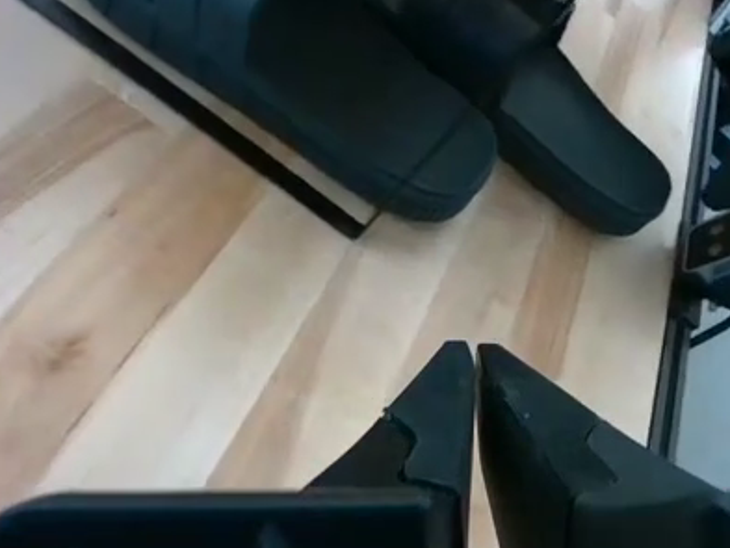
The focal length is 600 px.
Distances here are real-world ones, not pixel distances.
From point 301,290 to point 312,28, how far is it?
0.126 metres

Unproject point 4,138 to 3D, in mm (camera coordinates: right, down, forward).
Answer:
(-131, -50, 230)

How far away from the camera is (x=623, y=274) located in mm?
348

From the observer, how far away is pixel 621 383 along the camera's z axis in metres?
0.312

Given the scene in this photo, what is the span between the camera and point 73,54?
0.836ft

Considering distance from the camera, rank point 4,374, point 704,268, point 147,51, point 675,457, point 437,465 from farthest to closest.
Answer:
point 704,268, point 675,457, point 147,51, point 4,374, point 437,465

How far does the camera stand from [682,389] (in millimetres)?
330

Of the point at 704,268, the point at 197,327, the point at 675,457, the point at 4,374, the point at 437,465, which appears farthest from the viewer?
the point at 704,268

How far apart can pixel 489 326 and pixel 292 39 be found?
6.41 inches

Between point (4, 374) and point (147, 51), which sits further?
point (147, 51)

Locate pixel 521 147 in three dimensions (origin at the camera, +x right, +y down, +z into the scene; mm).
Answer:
(85, -69, 320)

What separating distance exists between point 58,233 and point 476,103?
0.667 feet

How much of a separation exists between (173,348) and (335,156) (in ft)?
0.352

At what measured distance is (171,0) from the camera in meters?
0.243

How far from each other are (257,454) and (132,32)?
183mm

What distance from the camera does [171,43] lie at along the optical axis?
258 mm

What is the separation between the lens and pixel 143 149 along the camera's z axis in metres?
0.251

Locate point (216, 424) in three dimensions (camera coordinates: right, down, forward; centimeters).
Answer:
(-5.2, 5.4, 22.0)

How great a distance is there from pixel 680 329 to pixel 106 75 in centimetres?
33.3

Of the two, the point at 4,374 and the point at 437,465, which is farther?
the point at 4,374

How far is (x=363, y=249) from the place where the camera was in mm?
277

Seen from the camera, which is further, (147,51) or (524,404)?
(147,51)

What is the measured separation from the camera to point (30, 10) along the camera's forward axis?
0.834ft
